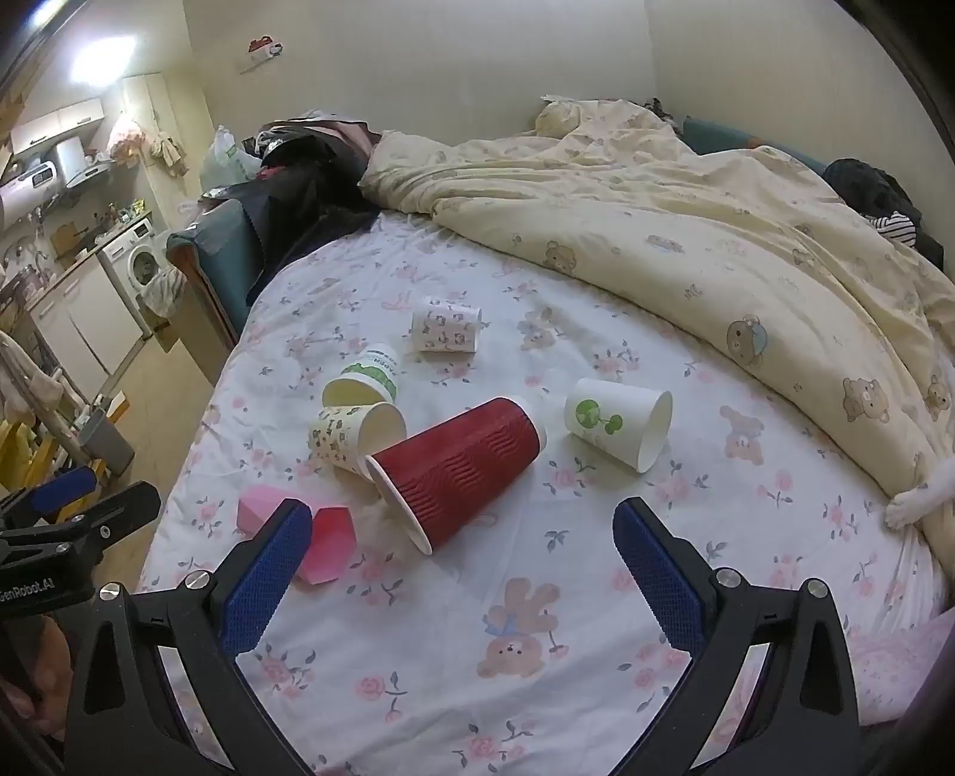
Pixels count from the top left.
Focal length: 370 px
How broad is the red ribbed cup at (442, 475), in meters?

Approximately 0.069 meters.

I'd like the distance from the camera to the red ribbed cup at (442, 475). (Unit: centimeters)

Approximately 24.3 centimeters.

